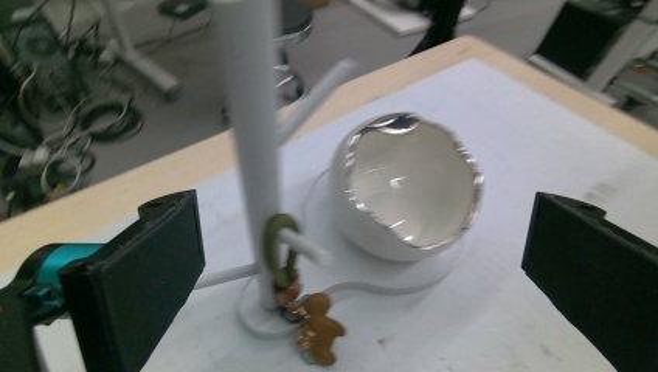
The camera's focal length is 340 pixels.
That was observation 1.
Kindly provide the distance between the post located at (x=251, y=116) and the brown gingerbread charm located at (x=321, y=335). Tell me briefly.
Just about 0.200 m.
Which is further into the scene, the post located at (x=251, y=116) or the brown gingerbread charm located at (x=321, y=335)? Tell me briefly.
The brown gingerbread charm is deeper.
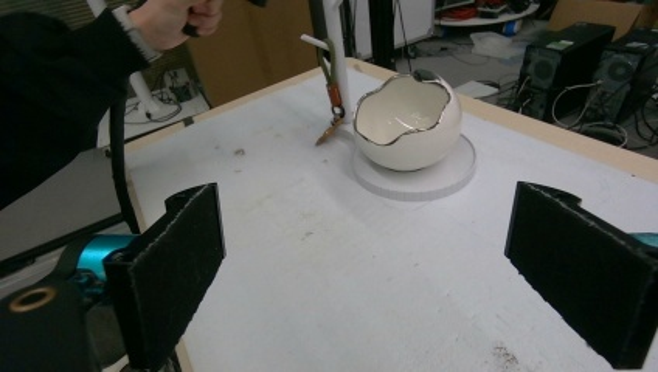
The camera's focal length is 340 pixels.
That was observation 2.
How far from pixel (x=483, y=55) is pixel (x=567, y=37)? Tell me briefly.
1.013 m or so.
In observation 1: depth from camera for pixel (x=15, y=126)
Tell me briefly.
Its depth is about 1.151 m.
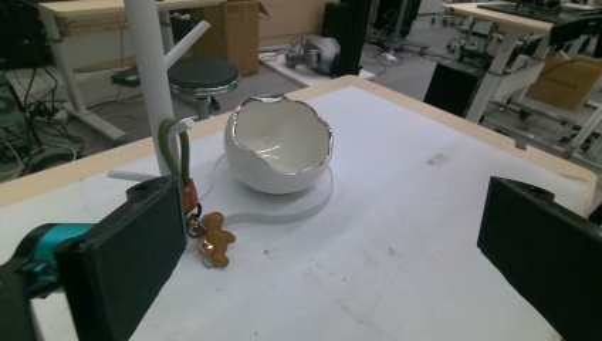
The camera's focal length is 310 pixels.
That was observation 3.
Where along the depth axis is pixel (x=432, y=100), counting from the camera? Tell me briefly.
Approximately 2.238 m.
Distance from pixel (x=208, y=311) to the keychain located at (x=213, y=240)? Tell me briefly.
I'd say 0.070 m.
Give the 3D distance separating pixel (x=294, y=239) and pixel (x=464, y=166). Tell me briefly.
~0.341 m
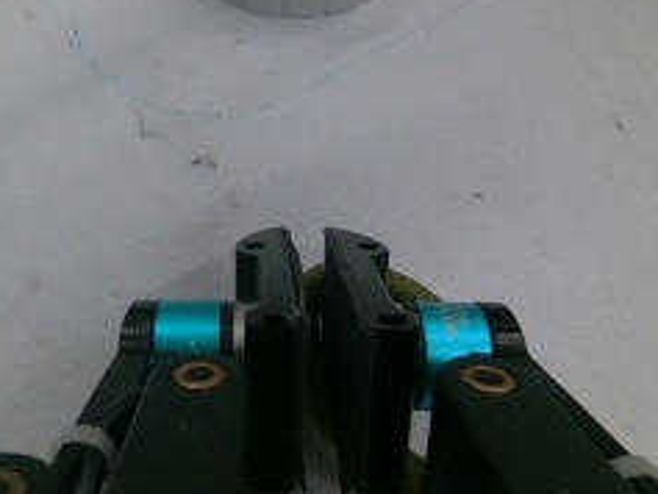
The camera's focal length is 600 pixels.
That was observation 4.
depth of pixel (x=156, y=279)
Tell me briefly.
Around 0.113 m.
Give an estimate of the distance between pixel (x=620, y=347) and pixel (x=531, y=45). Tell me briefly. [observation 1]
Straight line: 2.610 m.
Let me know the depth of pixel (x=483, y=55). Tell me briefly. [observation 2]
Around 2.459 m.
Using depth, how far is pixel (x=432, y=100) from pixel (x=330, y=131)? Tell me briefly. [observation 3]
2.114 m
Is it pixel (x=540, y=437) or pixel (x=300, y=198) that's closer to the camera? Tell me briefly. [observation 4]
Pixel (x=540, y=437), by the look of it.
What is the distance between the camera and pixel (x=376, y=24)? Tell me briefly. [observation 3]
About 3.948 m from the camera.
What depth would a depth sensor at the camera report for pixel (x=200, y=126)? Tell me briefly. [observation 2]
0.664 m, roughly.
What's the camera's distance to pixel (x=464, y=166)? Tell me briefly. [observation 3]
Its depth is about 0.523 m.
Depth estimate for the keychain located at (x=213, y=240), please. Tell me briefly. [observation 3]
0.322 m, roughly.
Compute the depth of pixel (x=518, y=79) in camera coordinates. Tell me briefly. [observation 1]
Around 0.596 m.
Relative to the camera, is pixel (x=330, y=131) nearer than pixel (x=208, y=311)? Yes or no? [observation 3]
No
